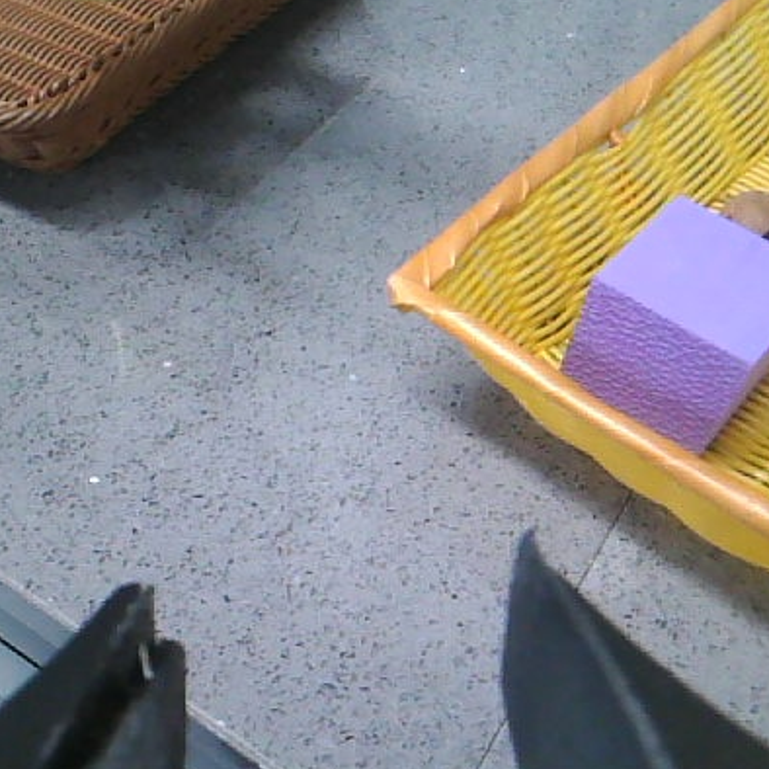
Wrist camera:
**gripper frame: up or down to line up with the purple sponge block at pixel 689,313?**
Down.

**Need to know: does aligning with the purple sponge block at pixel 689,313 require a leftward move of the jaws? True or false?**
False.

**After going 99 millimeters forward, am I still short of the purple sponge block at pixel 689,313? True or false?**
True.

